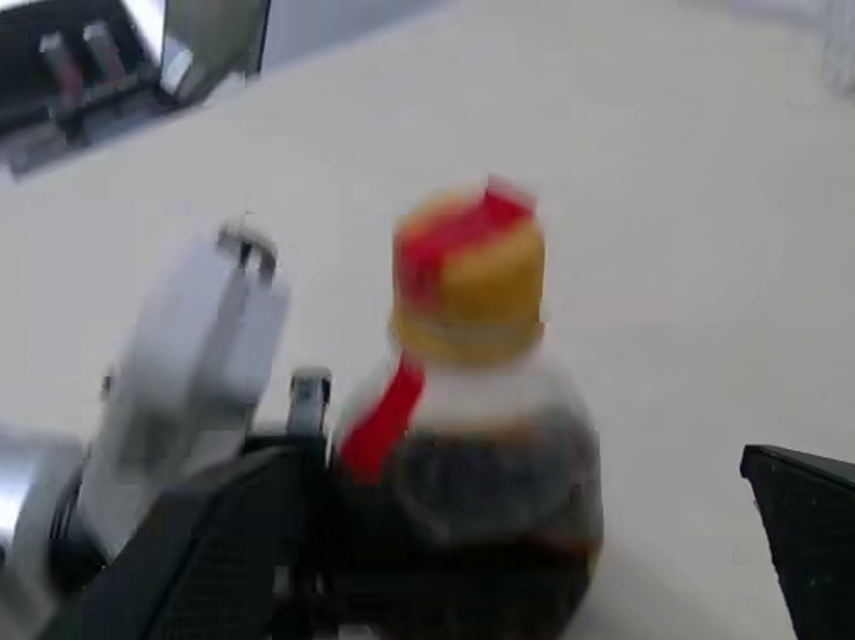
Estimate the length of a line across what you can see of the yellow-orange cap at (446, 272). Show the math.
True size ≈ 2.7 cm
Endpoints: (393, 271), (544, 274)
Size in pixels = √((544 - 393)² + (274 - 271)²) = 151 px
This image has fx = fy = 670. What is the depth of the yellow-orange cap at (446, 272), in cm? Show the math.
Distance = focal length × true size / size in pixels = 670 × 2.7 / 151 = 12.0 cm
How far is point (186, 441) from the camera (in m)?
0.128
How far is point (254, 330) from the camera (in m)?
0.131
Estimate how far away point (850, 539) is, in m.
0.077
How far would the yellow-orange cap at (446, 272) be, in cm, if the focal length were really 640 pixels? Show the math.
Distance = focal length × true size / size in pixels = 640 × 2.7 / 151 = 11.4 cm
